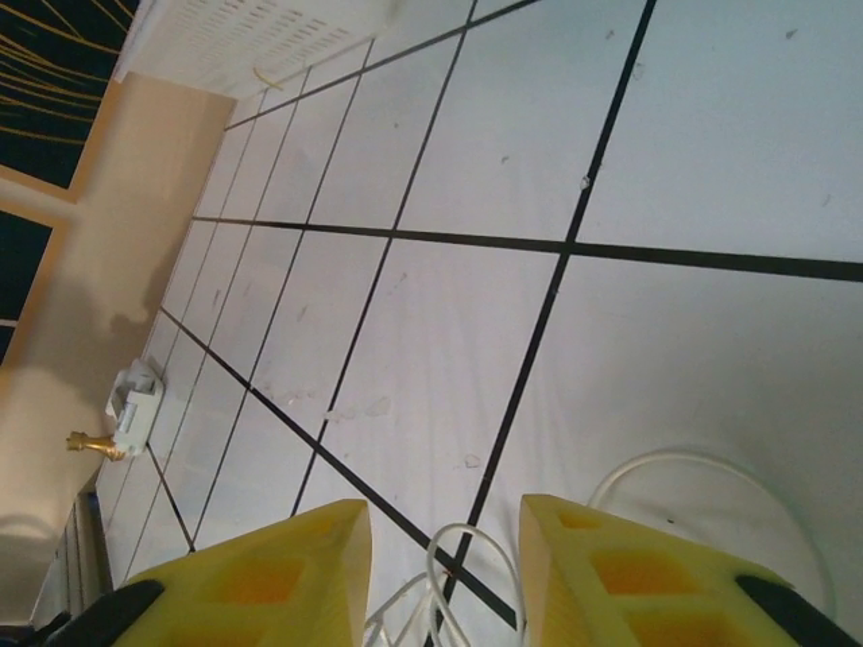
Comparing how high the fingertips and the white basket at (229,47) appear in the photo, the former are lower.
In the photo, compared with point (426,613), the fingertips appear higher.
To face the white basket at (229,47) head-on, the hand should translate 138 millimeters left and 83 millimeters up.
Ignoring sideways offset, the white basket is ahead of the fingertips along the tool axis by 332 millimeters.
